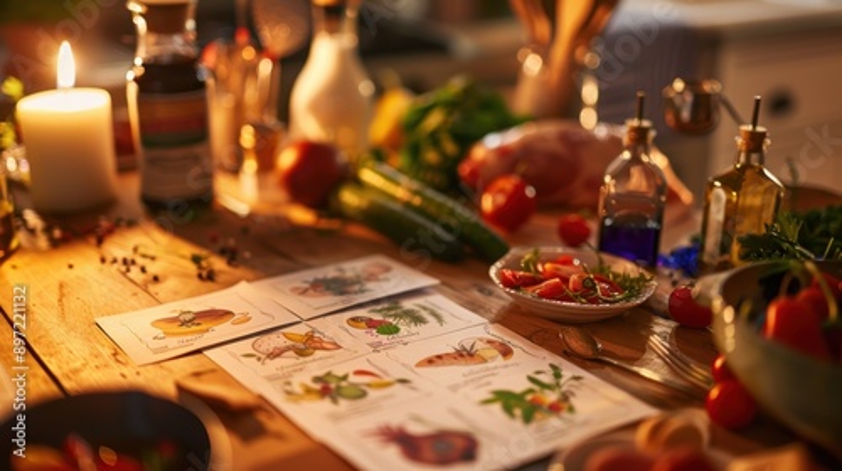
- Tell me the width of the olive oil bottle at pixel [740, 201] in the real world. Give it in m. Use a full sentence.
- The olive oil bottle at pixel [740, 201] has a width of 0.063 m.
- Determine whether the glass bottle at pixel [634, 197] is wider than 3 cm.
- yes
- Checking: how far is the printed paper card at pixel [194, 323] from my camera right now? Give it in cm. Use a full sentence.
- The estimated depth of the printed paper card at pixel [194, 323] from the camera is 119.9 cm.
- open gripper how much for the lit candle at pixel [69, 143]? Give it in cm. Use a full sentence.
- The lit candle at pixel [69, 143] measures 8.5 cm across.
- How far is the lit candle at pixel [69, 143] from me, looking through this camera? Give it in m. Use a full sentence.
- The lit candle at pixel [69, 143] appears at a camera distance of 1.425 m.
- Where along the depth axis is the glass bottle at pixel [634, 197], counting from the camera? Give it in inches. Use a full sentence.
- Seen from the camera, the glass bottle at pixel [634, 197] lies at a depth of 51.6 in.
